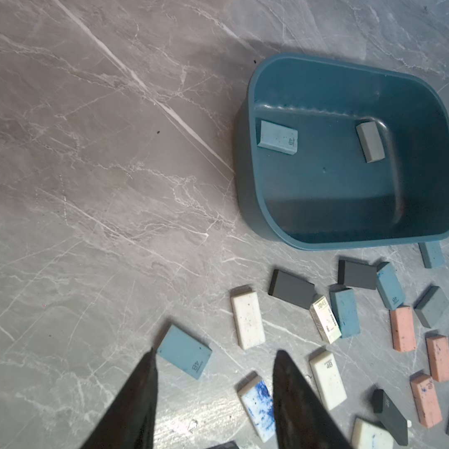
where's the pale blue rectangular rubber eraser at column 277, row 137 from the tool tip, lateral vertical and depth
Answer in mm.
The displacement from the fingertips to the pale blue rectangular rubber eraser at column 277, row 137 in the end-effector frame is 63 millimetres right, 18 millimetres up and 231 millimetres forward.
